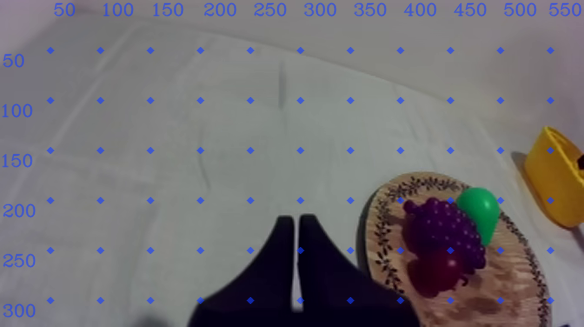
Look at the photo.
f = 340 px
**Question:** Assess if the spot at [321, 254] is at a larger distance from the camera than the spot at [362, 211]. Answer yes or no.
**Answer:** no

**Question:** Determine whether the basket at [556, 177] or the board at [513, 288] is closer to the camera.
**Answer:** That would be the board.

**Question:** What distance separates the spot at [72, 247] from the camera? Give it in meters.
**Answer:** 0.267 m or so.

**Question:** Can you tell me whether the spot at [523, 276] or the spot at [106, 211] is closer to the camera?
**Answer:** Pretty sure it's the spot at [106, 211].

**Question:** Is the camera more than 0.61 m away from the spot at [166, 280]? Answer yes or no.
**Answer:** no

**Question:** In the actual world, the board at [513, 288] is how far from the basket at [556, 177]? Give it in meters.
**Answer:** The distance is about 0.288 m.

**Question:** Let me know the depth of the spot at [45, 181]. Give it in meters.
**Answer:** Approximately 0.300 m.

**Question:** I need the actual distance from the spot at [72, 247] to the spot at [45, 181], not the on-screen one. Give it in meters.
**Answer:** Around 0.093 m, point to point.

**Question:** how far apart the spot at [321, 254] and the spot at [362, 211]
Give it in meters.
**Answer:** About 0.302 m, straight-line.

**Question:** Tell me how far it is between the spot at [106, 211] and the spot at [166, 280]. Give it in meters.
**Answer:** That's roughly 0.098 m.

